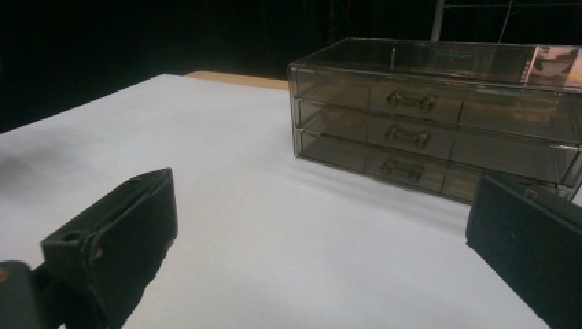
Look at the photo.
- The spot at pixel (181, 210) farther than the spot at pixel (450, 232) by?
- about 4.9 centimeters
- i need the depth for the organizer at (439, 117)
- about 23.0 centimeters
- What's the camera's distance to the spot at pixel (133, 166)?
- about 35.2 centimeters
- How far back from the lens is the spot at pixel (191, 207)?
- about 28.2 centimeters
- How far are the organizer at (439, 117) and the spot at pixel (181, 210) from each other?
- about 23.7 centimeters
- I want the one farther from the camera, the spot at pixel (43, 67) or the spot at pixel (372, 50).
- the spot at pixel (43, 67)
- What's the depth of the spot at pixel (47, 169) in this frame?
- about 36.3 centimeters
